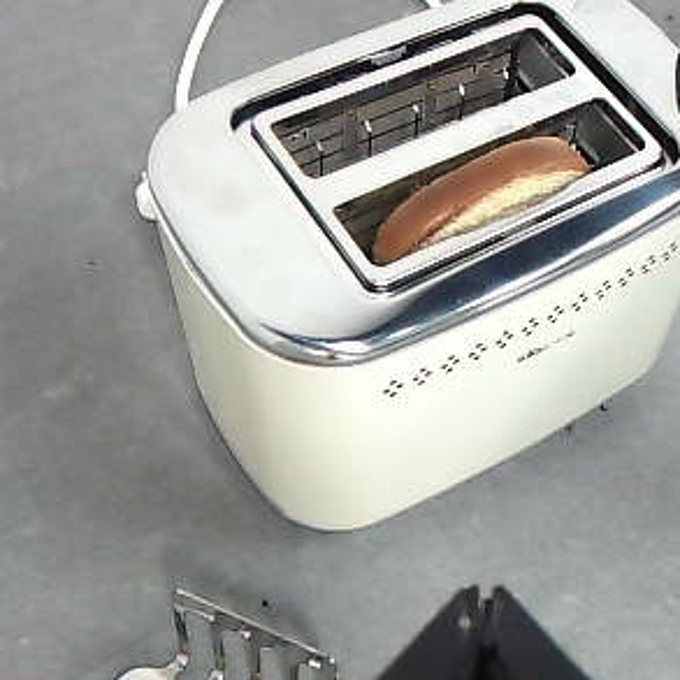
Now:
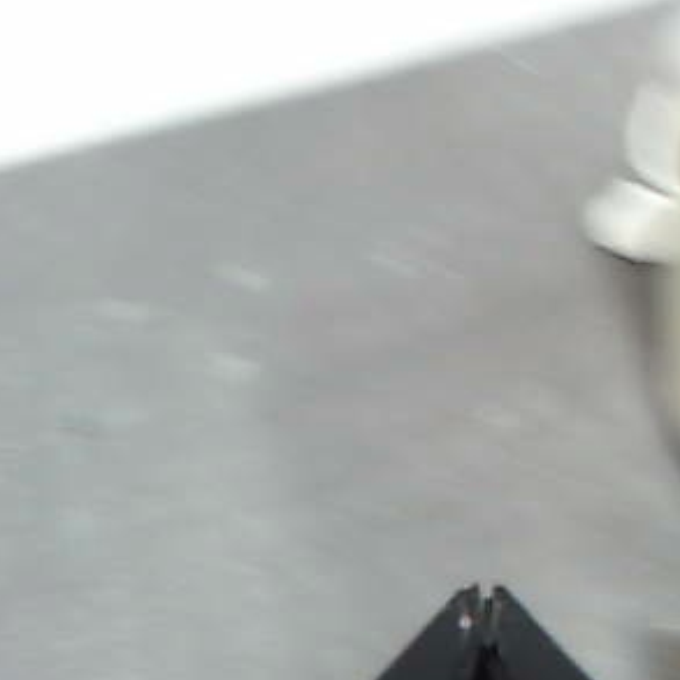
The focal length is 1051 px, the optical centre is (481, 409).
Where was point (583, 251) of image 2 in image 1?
[119, 215]
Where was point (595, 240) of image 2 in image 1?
[128, 204]
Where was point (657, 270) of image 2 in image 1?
hidden
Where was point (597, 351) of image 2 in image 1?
[135, 318]
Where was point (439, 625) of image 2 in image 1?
on the gripper
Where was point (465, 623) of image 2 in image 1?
on the gripper
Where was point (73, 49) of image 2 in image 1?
out of view
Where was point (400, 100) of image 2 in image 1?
out of view
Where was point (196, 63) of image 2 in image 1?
out of view
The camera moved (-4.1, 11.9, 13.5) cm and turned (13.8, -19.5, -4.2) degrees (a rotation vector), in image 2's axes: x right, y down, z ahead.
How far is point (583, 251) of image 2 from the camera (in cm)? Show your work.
In image 1: (119, 215)
Lens distortion: small
Without the rotation = (119, 215) rotated by (-13.8, 19.5, 4.2) degrees = (499, 464)
Disparity in y = 464 - 251 = 213 px
Pixels from centre = 464 - 409 = 55 px
Depth = (focal length * move down - pixels from centre * move ahead) / disparity = (1051 * 11.9 - 55 * 13.5) / 213 = (12506.9 - 742.5) / 213 = 11764.4 / 213 = 55.2 cm
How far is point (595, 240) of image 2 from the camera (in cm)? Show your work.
In image 1: (128, 204)
Lens distortion: small
Without the rotation = (128, 204) rotated by (-13.8, 19.5, 4.2) degrees = (508, 455)
Disparity in y = 455 - 240 = 215 px
Pixels from centre = 455 - 409 = 46 px
Depth = (focal length * move down - pixels from centre * move ahead) / disparity = (1051 * 11.9 - 46 * 13.5) / 215 = (12506.9 - 621) / 215 = 11885.9 / 215 = 55.3 cm
